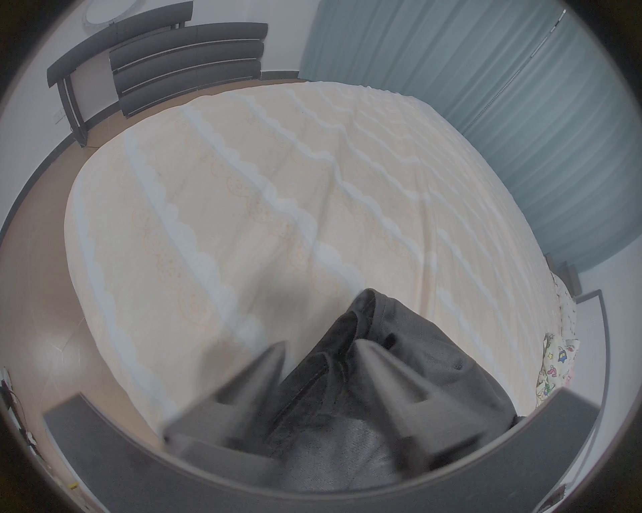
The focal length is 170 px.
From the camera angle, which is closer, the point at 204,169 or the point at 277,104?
the point at 204,169

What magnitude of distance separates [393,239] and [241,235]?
0.136 m

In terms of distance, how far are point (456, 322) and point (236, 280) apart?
0.216 m

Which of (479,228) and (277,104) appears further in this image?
(479,228)

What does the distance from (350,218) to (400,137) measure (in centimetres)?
26.7

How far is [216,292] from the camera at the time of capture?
9.9 cm

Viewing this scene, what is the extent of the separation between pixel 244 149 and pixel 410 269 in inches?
8.00

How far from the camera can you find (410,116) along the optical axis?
39.8cm

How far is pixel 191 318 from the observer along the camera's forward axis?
3.45 inches

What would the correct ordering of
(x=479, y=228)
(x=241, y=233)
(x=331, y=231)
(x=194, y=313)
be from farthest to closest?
(x=479, y=228) → (x=331, y=231) → (x=241, y=233) → (x=194, y=313)

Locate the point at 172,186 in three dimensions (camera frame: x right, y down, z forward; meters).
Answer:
(-0.124, -0.059, 0.112)

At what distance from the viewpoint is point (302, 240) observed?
0.132 metres

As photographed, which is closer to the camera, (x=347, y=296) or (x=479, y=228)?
(x=347, y=296)

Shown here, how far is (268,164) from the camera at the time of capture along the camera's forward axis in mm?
152

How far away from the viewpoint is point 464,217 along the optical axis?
0.795ft

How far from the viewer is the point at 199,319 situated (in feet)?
0.293

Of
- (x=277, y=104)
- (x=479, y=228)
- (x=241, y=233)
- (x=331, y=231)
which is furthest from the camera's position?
(x=479, y=228)

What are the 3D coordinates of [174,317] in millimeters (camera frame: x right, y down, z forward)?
(-90, 37, 84)

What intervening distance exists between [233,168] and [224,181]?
0.018 meters

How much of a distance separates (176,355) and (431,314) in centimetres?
20.3

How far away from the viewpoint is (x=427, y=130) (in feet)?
1.297

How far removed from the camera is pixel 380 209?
0.576 feet

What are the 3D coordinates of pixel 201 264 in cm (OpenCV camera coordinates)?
(-7.8, 0.5, 10.1)
